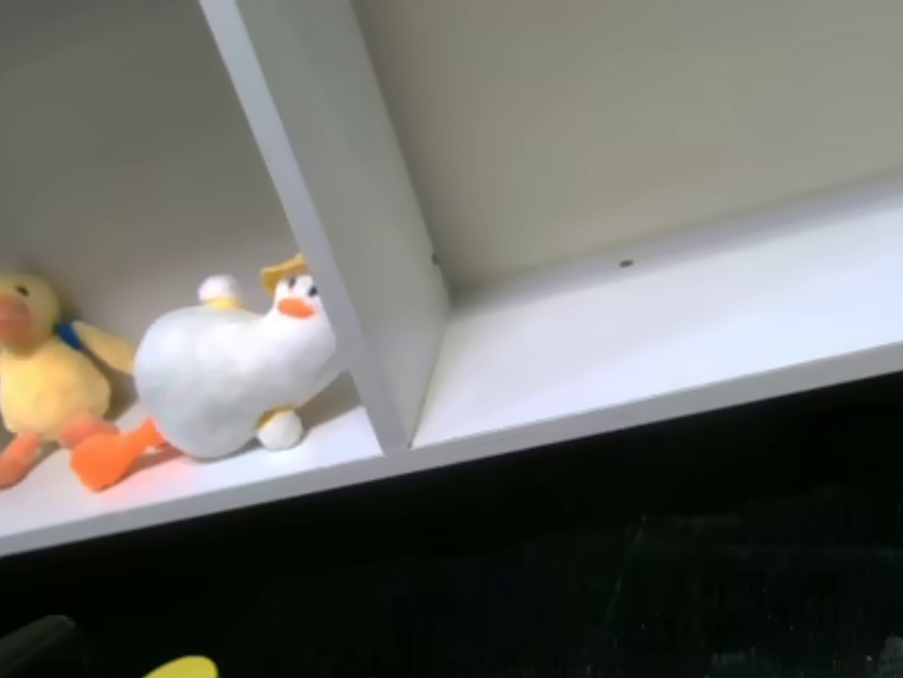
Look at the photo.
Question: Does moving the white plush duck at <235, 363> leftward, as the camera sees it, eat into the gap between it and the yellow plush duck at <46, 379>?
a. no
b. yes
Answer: b

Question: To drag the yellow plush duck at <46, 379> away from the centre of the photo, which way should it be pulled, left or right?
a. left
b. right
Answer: a

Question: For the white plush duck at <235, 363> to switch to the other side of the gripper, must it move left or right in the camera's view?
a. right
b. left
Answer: a

